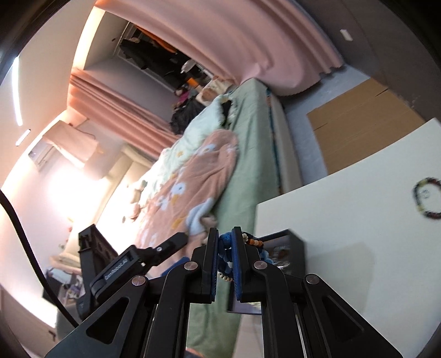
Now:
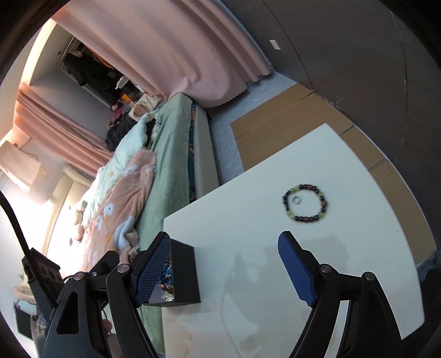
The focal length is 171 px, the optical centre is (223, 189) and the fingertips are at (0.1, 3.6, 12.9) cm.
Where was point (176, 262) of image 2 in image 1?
[294, 260]
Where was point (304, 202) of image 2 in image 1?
[432, 196]
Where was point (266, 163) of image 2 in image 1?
[380, 155]
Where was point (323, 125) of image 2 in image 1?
[431, 121]
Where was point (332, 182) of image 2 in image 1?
out of view
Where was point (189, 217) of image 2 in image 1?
[294, 205]
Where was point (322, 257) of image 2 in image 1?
out of view
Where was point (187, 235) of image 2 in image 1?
[296, 227]
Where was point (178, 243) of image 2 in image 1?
[294, 236]
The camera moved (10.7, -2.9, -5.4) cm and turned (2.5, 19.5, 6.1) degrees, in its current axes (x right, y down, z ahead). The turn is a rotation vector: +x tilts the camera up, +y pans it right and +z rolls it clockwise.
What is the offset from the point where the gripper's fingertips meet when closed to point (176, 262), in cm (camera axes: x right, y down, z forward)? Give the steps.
In image 1: (294, 260)
Lens distortion: too large to triangulate
Estimated depth ≈ 25.3 cm
Right of the camera ≈ -7.6 cm
Down from the camera ≈ 11.9 cm
From the fingertips = (right, down, depth) - fingertips = (-7.6, 11.9, 25.3) - (0.1, 3.6, 12.9) = (-7.7, 8.3, 12.4) cm
Would closing now pinch that exact spot? no
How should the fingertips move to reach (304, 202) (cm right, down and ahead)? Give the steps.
In image 1: (432, 196)
Lens distortion: too large to triangulate
Estimated depth ≈ 22.1 cm
Right of the camera ≈ 11.5 cm
Down from the camera ≈ 1.8 cm
From the fingertips = (right, down, depth) - fingertips = (11.5, 1.8, 22.1) - (0.1, 3.6, 12.9) = (11.4, -1.8, 9.2) cm
Would closing now pinch that exact spot? no
